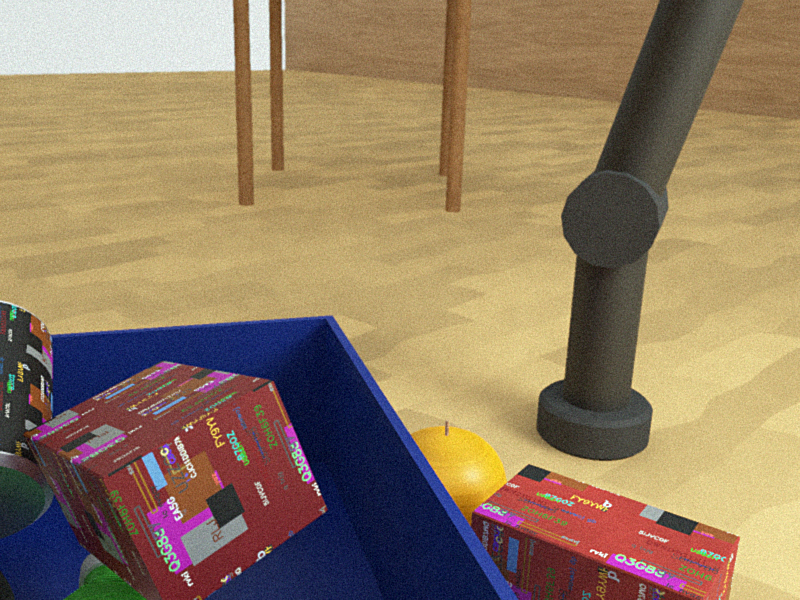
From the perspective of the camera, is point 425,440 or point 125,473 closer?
point 125,473

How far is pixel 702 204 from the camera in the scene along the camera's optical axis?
1670 mm

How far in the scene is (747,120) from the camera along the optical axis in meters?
3.31

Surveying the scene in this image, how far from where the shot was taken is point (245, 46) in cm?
144.7

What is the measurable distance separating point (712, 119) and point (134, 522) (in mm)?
3378

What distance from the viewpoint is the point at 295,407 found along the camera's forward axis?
0.62 m

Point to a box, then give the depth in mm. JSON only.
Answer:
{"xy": [179, 477], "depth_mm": 319}

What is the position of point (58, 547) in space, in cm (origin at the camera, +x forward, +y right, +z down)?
(53.2, -21.7, 15.7)

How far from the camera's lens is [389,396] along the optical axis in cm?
76.9

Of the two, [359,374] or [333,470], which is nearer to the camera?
[359,374]

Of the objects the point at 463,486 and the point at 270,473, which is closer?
the point at 270,473

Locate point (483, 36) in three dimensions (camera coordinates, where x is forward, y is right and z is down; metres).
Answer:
(4.471, 0.445, -1.404)

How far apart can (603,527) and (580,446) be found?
0.774 ft

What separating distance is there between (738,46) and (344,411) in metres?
3.49

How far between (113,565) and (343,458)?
0.23 meters

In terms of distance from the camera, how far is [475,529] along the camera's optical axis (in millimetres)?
442

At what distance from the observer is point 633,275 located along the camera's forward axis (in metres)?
0.64

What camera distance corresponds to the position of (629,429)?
65.7 centimetres
